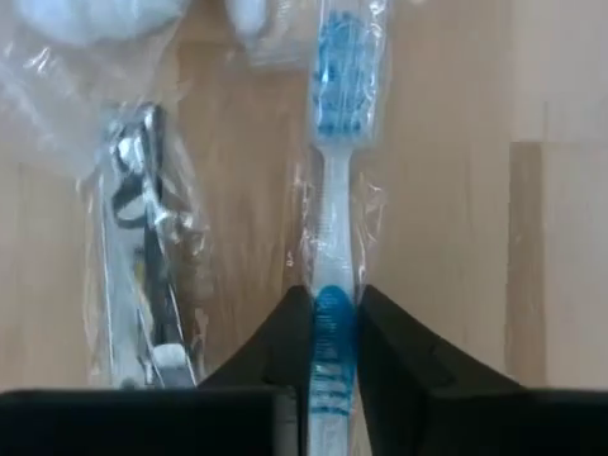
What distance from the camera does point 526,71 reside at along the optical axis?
0.11 meters

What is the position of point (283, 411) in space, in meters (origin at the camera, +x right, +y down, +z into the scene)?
(-0.002, 0.019, 0.041)

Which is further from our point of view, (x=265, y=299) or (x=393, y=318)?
(x=265, y=299)

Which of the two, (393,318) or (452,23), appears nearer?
(393,318)

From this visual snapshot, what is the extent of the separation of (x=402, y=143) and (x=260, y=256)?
4.8 cm

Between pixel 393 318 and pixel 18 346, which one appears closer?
pixel 393 318

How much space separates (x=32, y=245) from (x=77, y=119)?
0.04 metres

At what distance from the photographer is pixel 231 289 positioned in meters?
0.11

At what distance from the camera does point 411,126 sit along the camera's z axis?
0.354ft

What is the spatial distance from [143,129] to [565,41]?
11.2cm

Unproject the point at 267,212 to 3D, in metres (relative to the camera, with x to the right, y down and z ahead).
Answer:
(-0.009, -0.004, 0.108)

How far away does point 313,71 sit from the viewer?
106mm

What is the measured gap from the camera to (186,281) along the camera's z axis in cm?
10.7

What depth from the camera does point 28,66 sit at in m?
0.10

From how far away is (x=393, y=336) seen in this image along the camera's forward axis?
2.98 inches

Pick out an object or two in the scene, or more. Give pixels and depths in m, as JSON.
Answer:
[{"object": "blue-and-white toothbrush", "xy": [335, 190], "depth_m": 0.105}, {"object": "wrapped nail clipper", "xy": [146, 255], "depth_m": 0.106}]

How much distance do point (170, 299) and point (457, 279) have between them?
7.6cm

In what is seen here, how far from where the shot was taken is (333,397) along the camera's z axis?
0.10m
